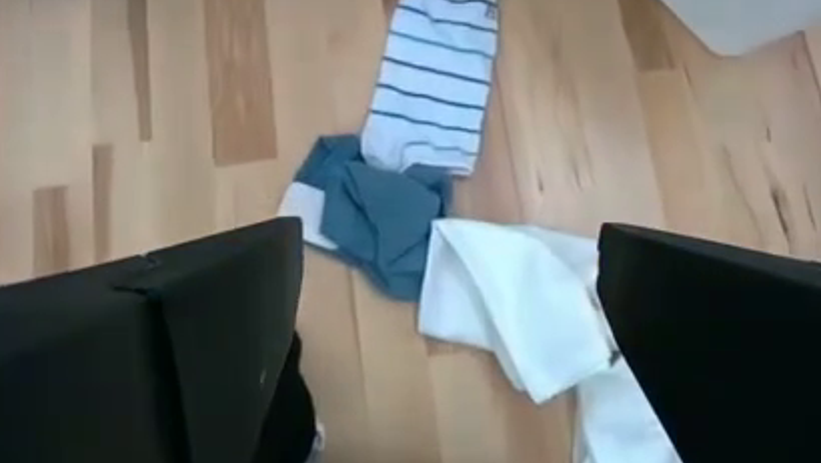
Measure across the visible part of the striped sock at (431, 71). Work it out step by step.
True size ≈ 7.6 cm
Edge pixels: (384, 63), (488, 81)
Apparent size = √((488 − 384)² + (81 − 63)²) = 106 px
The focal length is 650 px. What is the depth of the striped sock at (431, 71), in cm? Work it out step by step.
Distance = focal length × true size ÷ apparent size = 650 × 7.6 ÷ 106 = 46.6 cm
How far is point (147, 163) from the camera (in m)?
0.467
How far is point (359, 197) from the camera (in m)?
0.432
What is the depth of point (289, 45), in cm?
48.6
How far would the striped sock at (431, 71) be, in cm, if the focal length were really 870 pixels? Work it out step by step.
Distance = focal length × true size ÷ apparent size = 870 × 7.6 ÷ 106 = 62.4 cm
